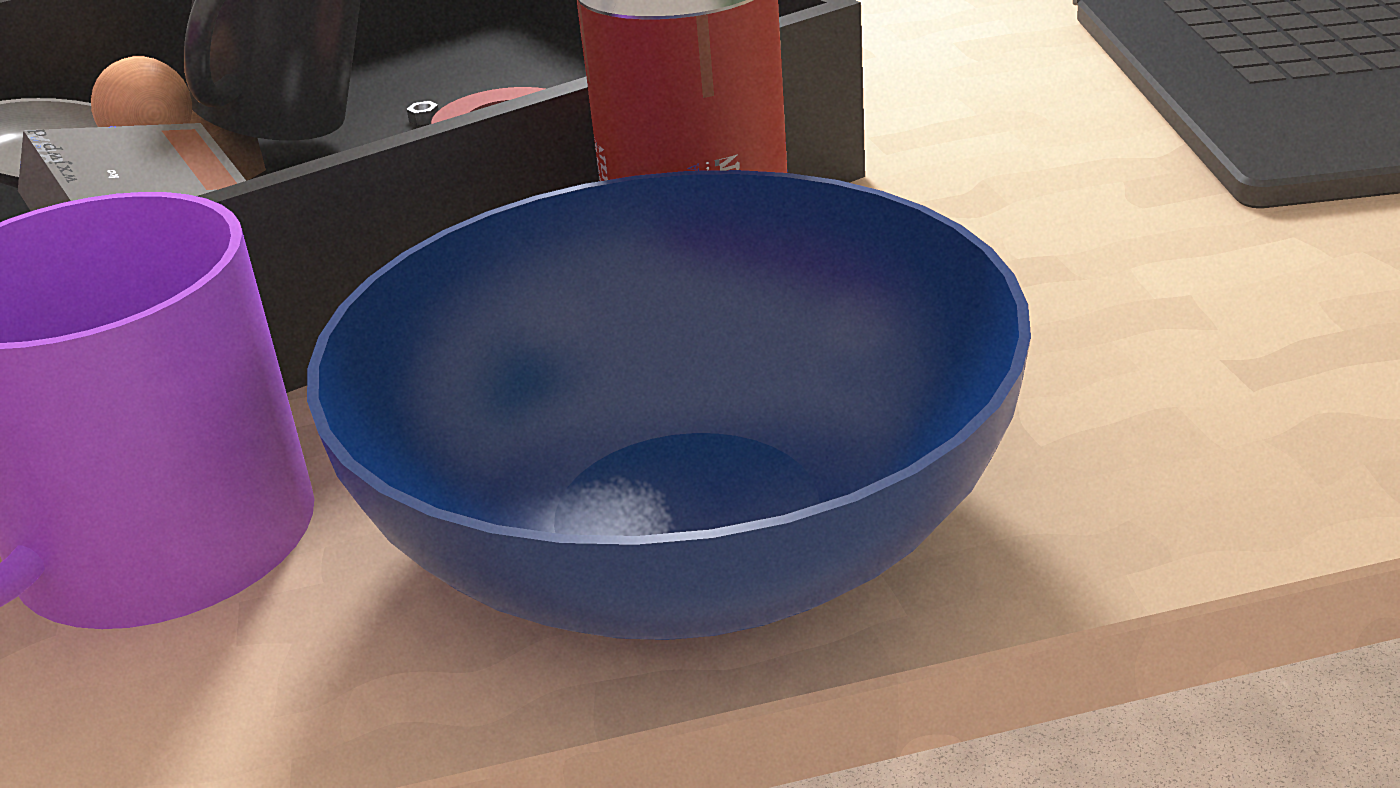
### Camera-to-nut at <422, 113> range?
71.1 cm

### Camera-to-surface at <179, 582> range?
42.1 cm

### Camera-to-bowl at <672, 396> range?
48.8 cm

### Camera-to-surface at <1254, 63> range?
67.0 cm

### Camera-to-ball at <140, 94> range?
61.3 cm

### Camera-to-surface at <897, 284> range?
46.6 cm

### Which one is closer up, the surface at <653, 667> or the surface at <1293, 222>?
the surface at <653, 667>

